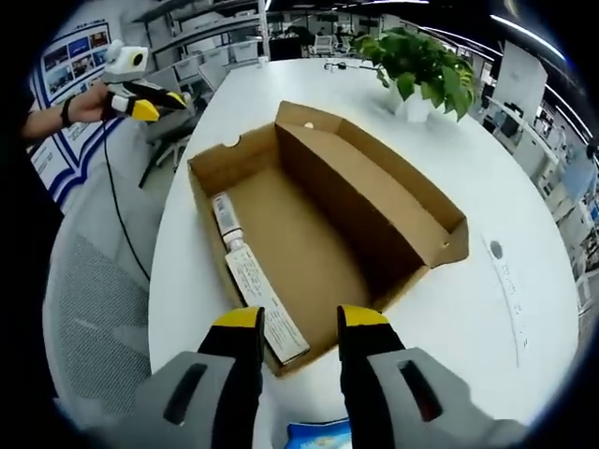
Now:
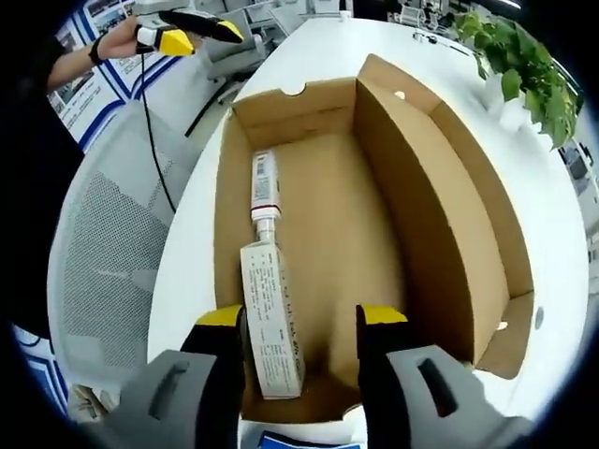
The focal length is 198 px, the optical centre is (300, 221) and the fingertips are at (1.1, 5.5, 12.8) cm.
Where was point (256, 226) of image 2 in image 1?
[230, 246]
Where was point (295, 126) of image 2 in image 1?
[238, 170]
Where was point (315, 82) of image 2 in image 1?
[247, 133]
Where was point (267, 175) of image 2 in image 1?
[227, 209]
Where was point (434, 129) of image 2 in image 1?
[344, 144]
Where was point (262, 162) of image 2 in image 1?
[220, 201]
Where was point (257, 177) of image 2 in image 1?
[220, 212]
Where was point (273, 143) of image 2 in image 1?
[224, 187]
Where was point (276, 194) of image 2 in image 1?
[237, 221]
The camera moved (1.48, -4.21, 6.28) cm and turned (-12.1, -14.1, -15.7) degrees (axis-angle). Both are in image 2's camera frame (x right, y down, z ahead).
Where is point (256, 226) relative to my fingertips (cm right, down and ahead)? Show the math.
In image 1: (230, 246)
Lens distortion: small
Without the rotation = (230, 246) rotated by (12.1, 14.1, 15.7) degrees = (283, 192)
Shift in y = 192 - 226 = -34 px
Pixels from centre = 192 - 221 = -29 px
Depth = (focal length * move down - pixels from centre * move ahead) / shift = (198 * (-4.21) - (-29) * 6.28) / (-34) = (-833.58 - (-182.12)) / (-34) = -651.46 / (-34) = 19.2 cm
Right of the camera = (x - centre x) * depth / focal length = (256 - 300) * 19.2 / 198 = -4.3 cm
Down from the camera = (y - centre y) * depth / focal length = (226 - 221) * 19.2 / 198 = 0.5 cm
Offset = (right, down, depth) - fingertips = (-4.3, 0.5, 19.2) - (1.1, 5.5, 12.8) = (-5.4, -5.0, 6.4) cm
Between the fingers? no
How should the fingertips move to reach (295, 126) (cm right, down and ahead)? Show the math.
In image 1: (238, 170)
Lens distortion: too large to triangulate
Depth ≈ 23.1 cm
Right of the camera ≈ -0.6 cm
Down from the camera ≈ -12.1 cm
Offset = (right, down, depth) - fingertips = (-0.6, -12.1, 23.1) - (1.1, 5.5, 12.8) = (-1.7, -17.6, 10.3) cm
Between the fingers? no
